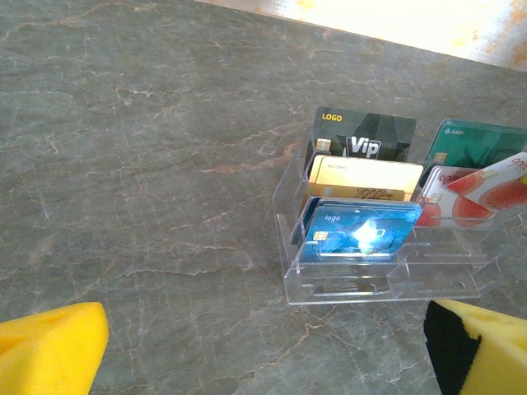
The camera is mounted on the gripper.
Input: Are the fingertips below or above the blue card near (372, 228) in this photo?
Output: below
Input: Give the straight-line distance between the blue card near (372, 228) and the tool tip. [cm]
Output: 17.6 cm
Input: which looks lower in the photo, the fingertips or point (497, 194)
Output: the fingertips
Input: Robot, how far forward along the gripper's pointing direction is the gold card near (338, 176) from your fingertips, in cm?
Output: 15.1 cm
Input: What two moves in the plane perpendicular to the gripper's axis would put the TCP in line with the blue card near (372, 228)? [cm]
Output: right by 8.3 cm; down by 5.6 cm
